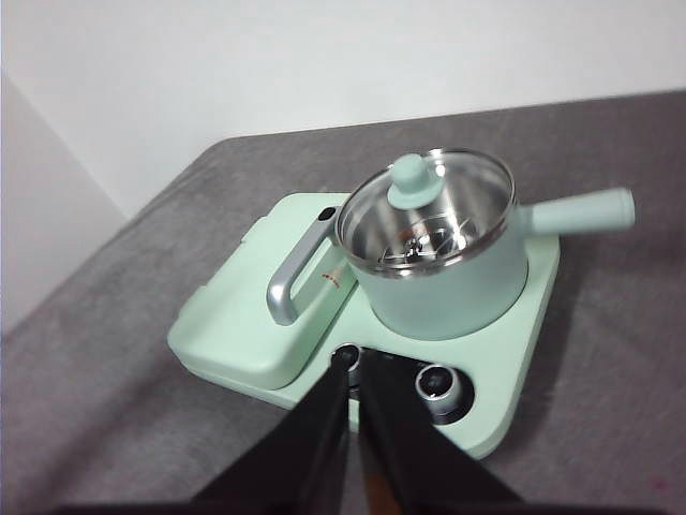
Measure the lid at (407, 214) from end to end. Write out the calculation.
True size: about 15.6 cm
Endpoints: (335, 228), (513, 194)
Apparent size = sqrt((513 - 335)^2 + (228 - 194)^2) = 181 px
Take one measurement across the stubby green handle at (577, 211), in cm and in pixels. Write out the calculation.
True size: about 3.0 cm
Endpoints: (574, 195), (581, 232)
Apparent size = sqrt((581 - 574)^2 + (232 - 195)^2) = 38 px
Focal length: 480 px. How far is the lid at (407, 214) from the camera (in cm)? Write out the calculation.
Distance from the camera = focal length * true size / apparent size = 480 * 15.6 / 181 = 41.4 cm
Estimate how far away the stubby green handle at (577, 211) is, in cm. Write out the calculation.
Distance from the camera = focal length * true size / apparent size = 480 * 3.0 / 38 = 37.9 cm
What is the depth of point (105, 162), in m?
1.39
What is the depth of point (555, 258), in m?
0.44
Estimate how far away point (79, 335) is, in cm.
73.4
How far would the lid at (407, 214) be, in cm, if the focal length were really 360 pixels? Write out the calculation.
Distance from the camera = focal length * true size / apparent size = 360 * 15.6 / 181 = 31.0 cm
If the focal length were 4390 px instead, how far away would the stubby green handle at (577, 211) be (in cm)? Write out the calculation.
Distance from the camera = focal length * true size / apparent size = 4390 * 3.0 / 38 = 346.6 cm
